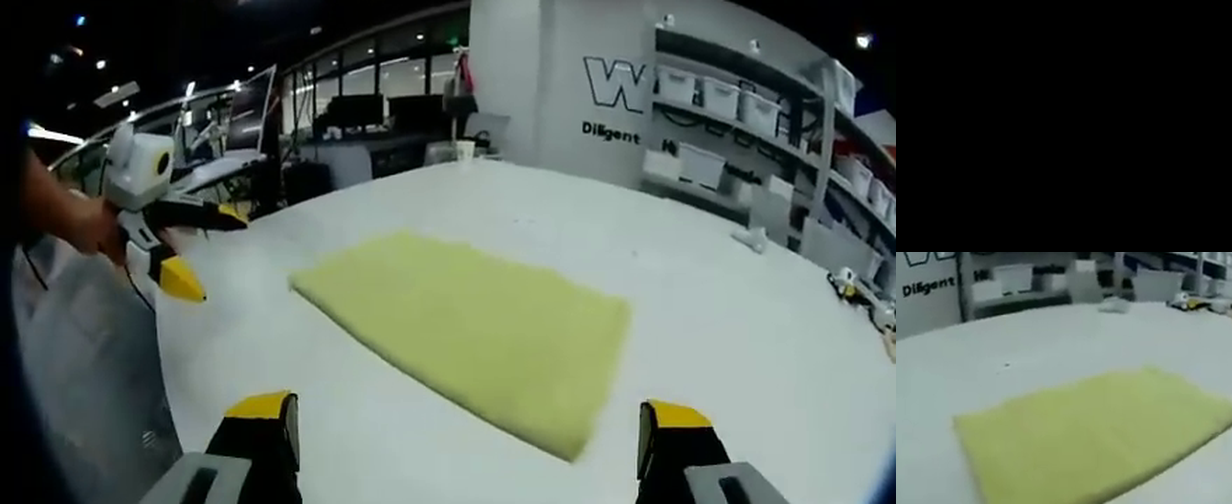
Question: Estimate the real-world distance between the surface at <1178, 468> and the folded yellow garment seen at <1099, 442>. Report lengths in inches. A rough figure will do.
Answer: 4 inches.

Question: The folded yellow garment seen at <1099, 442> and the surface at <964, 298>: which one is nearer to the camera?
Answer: The folded yellow garment seen at <1099, 442>.

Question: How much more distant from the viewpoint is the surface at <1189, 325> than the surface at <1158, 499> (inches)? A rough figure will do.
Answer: 27 inches.

